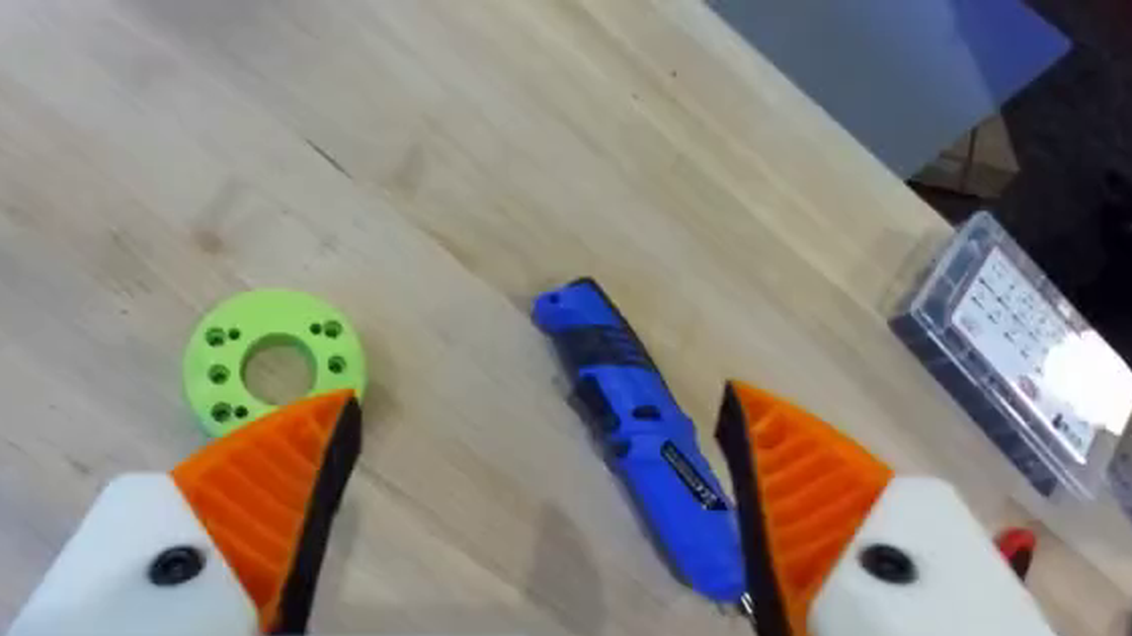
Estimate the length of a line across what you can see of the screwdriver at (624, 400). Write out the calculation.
Real span ≈ 20.3 cm
Endpoints: (560, 287), (738, 598)
Apparent span = √((738 − 560)² + (598 − 287)²) = 358 px
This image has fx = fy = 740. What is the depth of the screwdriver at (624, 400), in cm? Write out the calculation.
Depth = focal length × real span / apparent span = 740 × 20.3 / 358 = 42.0 cm
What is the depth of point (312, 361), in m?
0.391
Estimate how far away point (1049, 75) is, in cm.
220.1
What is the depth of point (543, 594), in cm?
41.4
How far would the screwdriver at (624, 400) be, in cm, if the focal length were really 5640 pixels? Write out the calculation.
Depth = focal length × real span / apparent span = 5640 × 20.3 / 358 = 319.8 cm
